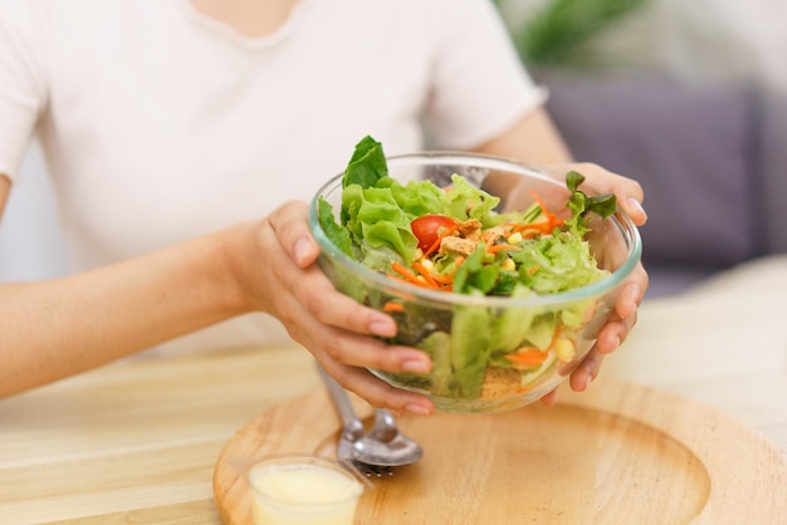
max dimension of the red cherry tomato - 25 mm
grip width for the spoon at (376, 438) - 41 mm
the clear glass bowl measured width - 169 mm
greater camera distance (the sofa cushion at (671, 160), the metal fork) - the sofa cushion
